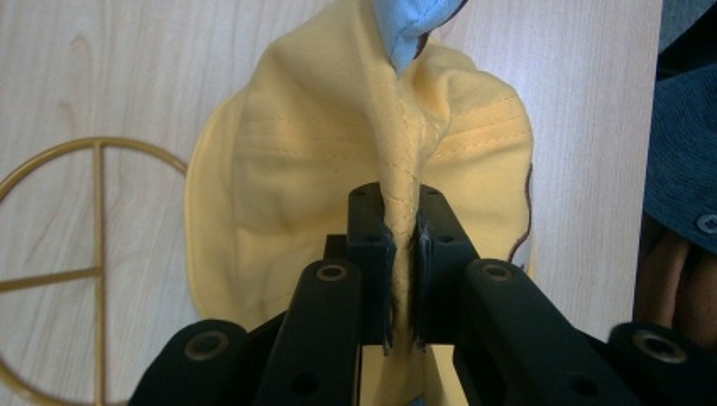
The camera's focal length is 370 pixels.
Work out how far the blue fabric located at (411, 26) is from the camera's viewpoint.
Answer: It's roughly 8.6 centimetres from the lens.
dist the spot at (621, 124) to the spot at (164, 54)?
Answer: roughly 27.5 centimetres
